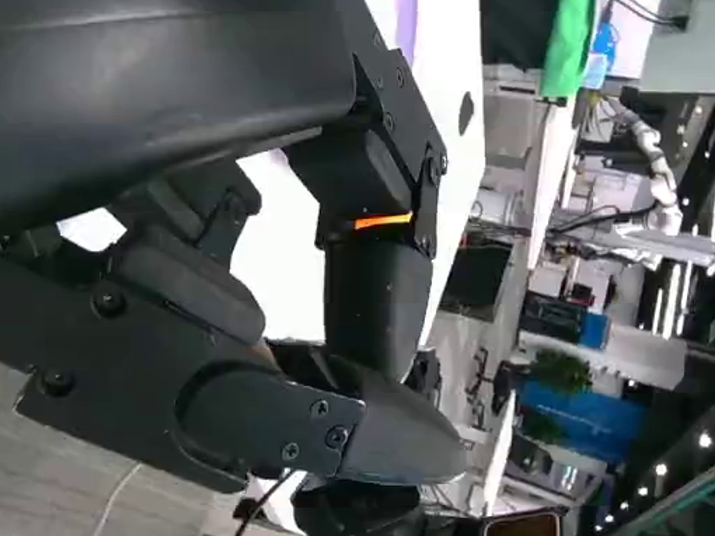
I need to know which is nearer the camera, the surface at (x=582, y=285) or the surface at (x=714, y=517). surface at (x=714, y=517)
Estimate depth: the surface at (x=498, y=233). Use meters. 2.63
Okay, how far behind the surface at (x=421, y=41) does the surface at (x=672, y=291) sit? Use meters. 4.43
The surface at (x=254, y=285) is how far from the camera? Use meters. 0.33
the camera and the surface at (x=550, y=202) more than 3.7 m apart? No.
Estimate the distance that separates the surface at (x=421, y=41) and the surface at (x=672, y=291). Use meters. 5.25
